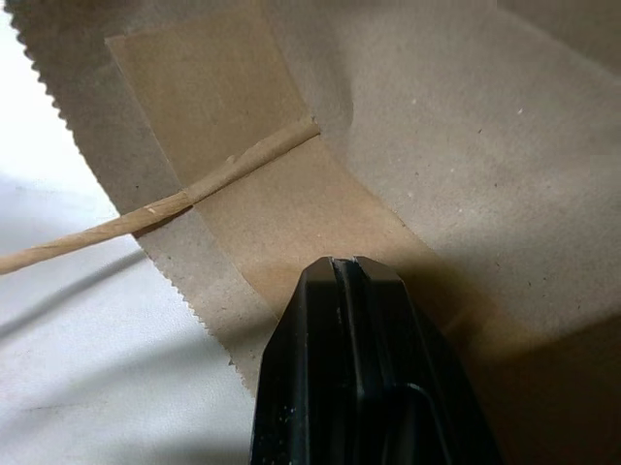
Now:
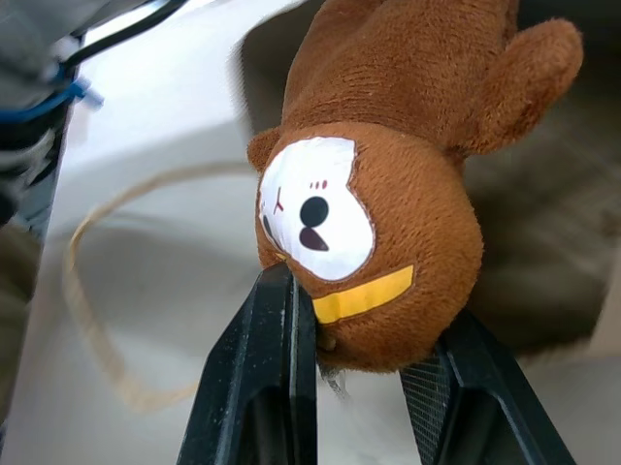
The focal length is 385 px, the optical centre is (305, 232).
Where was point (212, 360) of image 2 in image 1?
on the gripper
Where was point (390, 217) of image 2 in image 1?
moved
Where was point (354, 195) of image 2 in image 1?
moved
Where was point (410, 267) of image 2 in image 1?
moved
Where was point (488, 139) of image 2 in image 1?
moved
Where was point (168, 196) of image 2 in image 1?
out of view
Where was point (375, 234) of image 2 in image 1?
moved
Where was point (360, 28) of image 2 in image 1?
out of view
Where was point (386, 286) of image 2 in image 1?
out of view
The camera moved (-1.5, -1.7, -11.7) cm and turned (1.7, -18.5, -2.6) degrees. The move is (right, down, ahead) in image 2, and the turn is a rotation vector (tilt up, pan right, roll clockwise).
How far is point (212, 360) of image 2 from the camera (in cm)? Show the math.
In image 1: it moves with the camera, so can't triangulate
Depth by eye ≈ 6.3 cm
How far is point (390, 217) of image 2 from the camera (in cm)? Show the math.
In image 1: it moved, so can't triangulate
Depth by eye ≈ 6.3 cm
